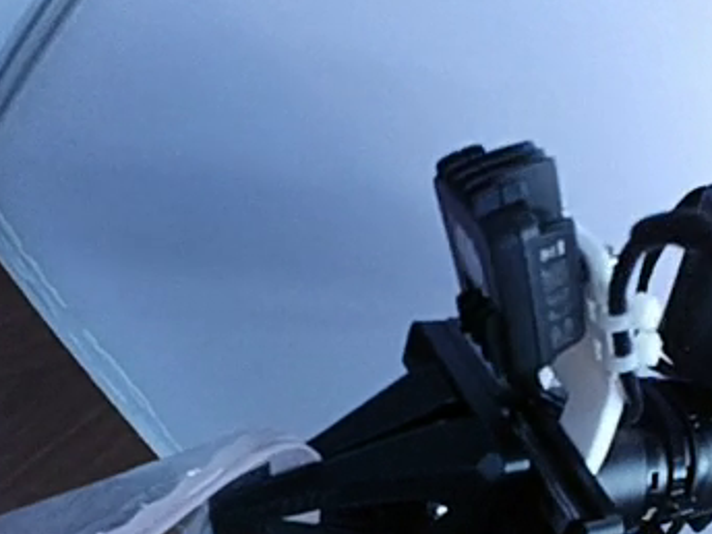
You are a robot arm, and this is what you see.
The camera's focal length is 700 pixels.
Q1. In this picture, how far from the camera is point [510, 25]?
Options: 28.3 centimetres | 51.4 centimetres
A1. 51.4 centimetres

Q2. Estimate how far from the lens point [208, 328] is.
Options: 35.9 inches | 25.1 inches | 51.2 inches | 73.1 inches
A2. 25.1 inches

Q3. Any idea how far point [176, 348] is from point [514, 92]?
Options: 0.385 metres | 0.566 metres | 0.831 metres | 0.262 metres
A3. 0.385 metres

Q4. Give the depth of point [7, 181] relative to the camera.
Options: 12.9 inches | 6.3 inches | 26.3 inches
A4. 26.3 inches

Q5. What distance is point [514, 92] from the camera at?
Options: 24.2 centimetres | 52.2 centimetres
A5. 52.2 centimetres

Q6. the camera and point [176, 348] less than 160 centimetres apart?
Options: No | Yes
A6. Yes

